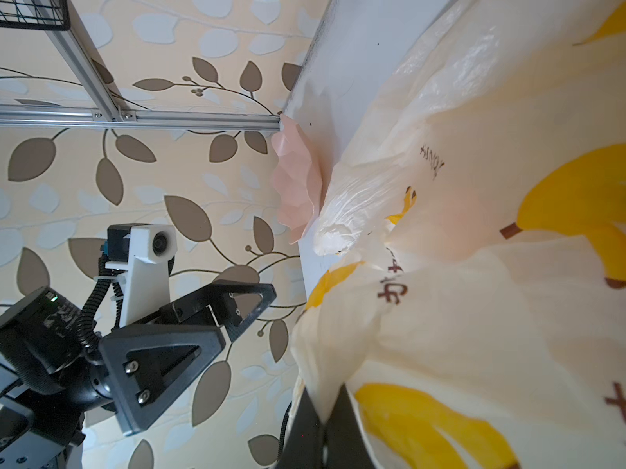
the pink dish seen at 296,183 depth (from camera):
59 cm
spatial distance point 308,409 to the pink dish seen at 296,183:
54 cm
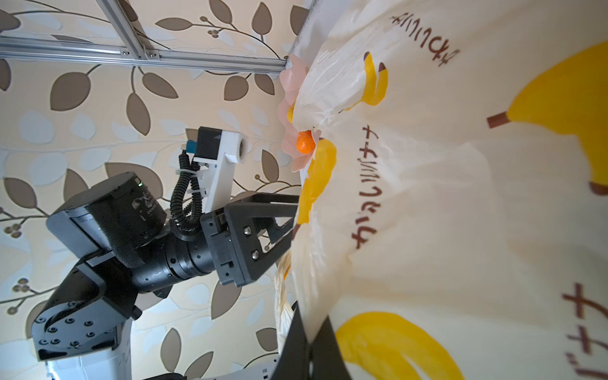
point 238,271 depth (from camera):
20 cm
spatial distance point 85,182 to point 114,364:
59 cm
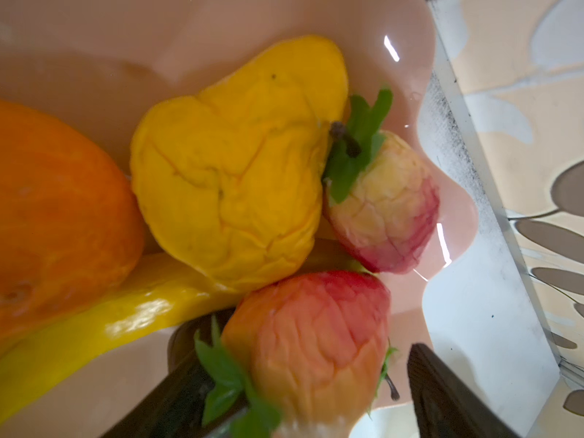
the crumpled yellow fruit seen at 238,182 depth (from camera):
7 cm
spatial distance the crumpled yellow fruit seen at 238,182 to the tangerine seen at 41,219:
5 cm
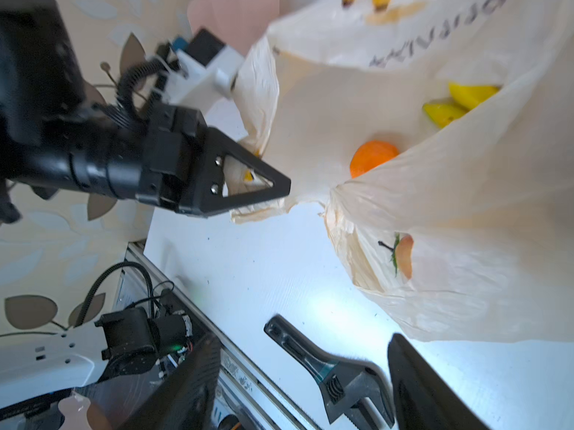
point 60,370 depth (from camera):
32 cm
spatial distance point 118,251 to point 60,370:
46 cm
